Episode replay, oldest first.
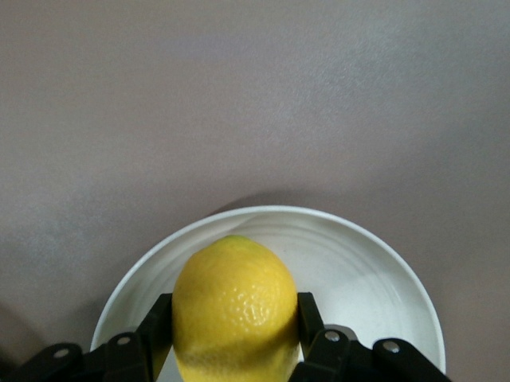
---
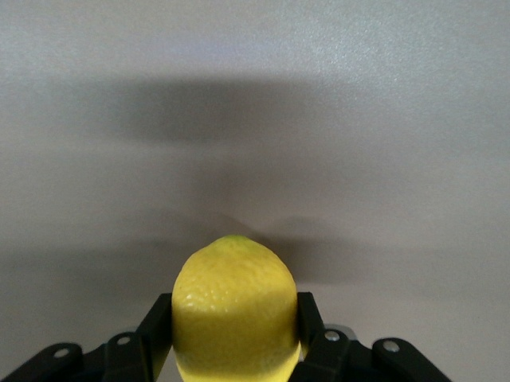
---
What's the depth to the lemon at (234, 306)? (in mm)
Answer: 128
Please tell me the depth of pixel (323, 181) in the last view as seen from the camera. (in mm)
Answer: 173
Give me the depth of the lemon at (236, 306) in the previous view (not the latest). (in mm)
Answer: 124
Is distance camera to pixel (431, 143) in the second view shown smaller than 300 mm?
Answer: yep
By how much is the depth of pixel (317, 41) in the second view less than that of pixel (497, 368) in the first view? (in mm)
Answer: 53
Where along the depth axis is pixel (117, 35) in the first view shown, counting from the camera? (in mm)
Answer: 173
